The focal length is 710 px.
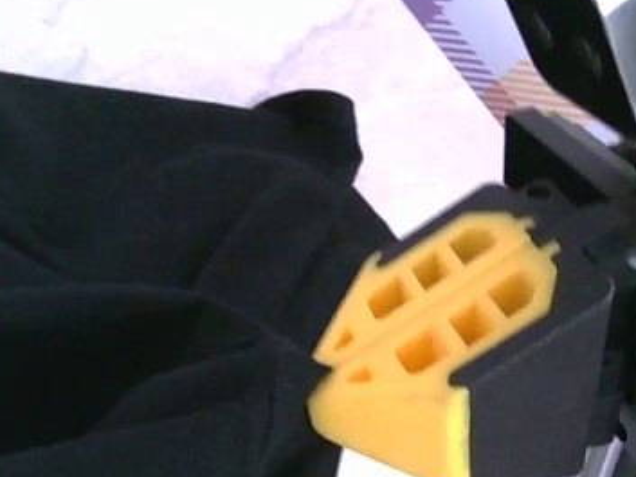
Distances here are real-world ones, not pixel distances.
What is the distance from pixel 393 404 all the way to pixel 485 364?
0.021 meters

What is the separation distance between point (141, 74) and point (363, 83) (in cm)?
17.8

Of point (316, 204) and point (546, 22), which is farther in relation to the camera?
point (316, 204)

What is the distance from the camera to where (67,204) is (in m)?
0.338

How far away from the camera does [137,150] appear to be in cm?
38.0

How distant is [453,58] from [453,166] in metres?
0.198

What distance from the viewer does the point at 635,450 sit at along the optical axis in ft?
0.569

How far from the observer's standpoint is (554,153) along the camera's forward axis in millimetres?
177

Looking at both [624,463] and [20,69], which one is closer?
[20,69]

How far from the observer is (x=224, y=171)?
15.19 inches

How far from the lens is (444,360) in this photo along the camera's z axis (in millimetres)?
145

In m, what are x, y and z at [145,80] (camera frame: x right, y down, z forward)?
(-0.097, -0.090, 0.423)

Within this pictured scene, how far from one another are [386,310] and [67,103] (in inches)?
10.35

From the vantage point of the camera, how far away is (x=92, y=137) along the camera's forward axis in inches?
14.54

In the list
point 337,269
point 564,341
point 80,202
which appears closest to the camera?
point 564,341

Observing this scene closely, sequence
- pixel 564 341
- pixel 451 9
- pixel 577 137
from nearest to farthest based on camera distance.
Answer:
pixel 564 341, pixel 577 137, pixel 451 9

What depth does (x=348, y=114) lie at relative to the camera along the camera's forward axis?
44.8 cm

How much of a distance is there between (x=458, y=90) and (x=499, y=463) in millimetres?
498

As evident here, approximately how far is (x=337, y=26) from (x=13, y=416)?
1.333 ft

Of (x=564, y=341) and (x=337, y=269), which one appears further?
(x=337, y=269)

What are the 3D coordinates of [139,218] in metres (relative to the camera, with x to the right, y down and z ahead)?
(-0.084, -0.009, 0.354)

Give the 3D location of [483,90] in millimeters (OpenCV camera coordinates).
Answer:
(167, -149, 703)

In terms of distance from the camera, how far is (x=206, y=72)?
1.484ft
